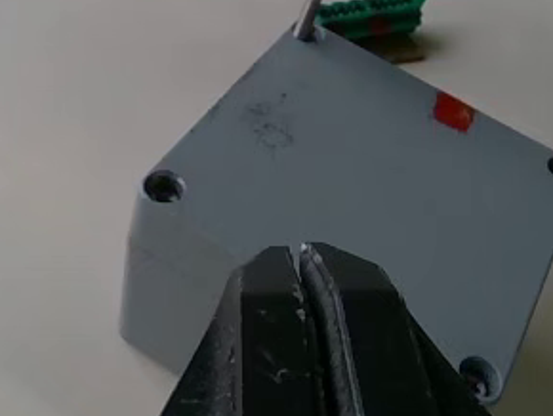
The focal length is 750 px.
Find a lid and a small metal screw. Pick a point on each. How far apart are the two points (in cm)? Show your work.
Lid: at (376, 187), depth ~ 15.2 cm
Small metal screw: at (309, 12), depth ~ 17.2 cm
Gap in the image plane ~ 4.2 cm
Depth gap = 17.2 - 15.2 = 2.0 cm
Total distance = sqrt(gap in the image plane**2 + depth gap**2) = sqrt(4.2**2 + 2.0**2) = 4.7 cm
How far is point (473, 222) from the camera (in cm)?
15.1
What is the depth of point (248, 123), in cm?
15.6
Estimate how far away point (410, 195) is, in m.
0.152
